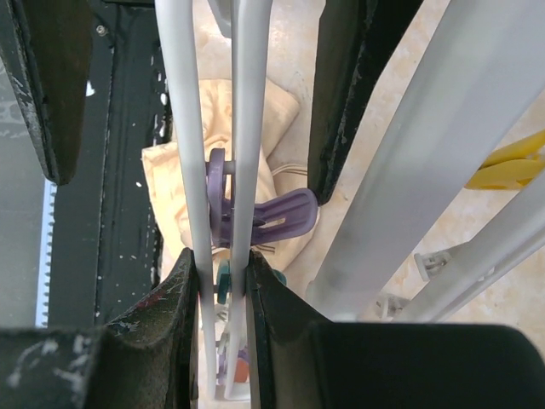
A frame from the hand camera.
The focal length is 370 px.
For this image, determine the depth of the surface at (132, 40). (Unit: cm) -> 38.2
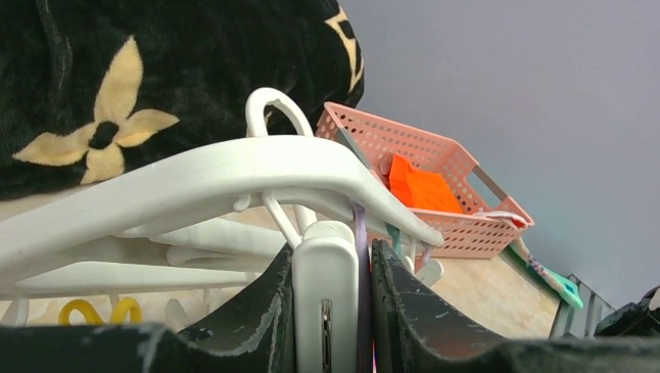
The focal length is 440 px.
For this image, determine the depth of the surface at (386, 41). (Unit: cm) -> 88.2
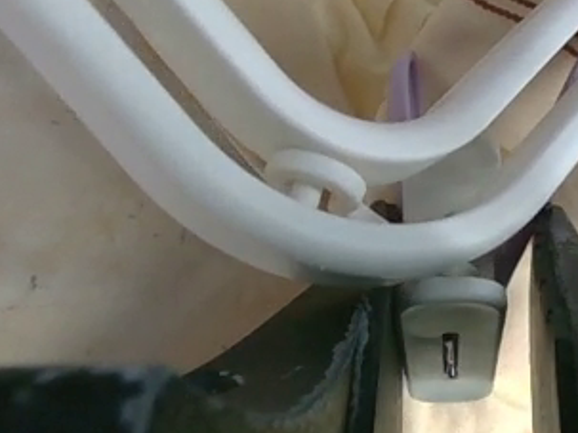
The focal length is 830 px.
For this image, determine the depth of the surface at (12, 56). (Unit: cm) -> 16.4
